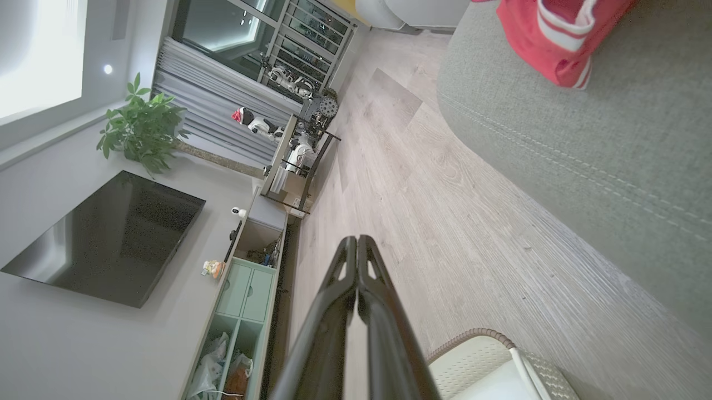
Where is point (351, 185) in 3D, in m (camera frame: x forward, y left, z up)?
(1.753, 0.024, 0.094)

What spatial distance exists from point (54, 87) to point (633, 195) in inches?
149.32

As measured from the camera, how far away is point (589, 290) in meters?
0.445

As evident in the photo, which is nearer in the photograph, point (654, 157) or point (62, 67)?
point (654, 157)

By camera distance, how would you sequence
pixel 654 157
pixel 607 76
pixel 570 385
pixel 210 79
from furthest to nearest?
1. pixel 210 79
2. pixel 570 385
3. pixel 607 76
4. pixel 654 157

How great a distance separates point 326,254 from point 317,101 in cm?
213.1

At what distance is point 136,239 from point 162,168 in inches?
39.53

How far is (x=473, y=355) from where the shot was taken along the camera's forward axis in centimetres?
47.1

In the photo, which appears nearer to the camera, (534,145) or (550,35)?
(550,35)

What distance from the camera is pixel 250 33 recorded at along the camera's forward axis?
3498mm

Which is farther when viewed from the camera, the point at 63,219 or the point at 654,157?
the point at 63,219

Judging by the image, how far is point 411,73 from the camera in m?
1.526

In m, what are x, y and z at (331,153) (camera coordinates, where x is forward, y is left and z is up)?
(2.660, 0.227, 0.452)

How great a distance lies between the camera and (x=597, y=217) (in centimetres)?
24.6

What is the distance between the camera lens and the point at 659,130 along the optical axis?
0.195 metres

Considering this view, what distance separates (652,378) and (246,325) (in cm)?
179.8

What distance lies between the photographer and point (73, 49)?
2404mm

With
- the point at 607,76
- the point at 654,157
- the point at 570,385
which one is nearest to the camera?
the point at 654,157

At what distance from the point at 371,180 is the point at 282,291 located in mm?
1397

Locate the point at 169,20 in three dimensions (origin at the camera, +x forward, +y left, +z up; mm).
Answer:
(3115, 2132, 2063)

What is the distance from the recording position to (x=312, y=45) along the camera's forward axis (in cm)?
358.2

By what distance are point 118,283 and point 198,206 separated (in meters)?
0.948

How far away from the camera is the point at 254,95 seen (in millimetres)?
3609
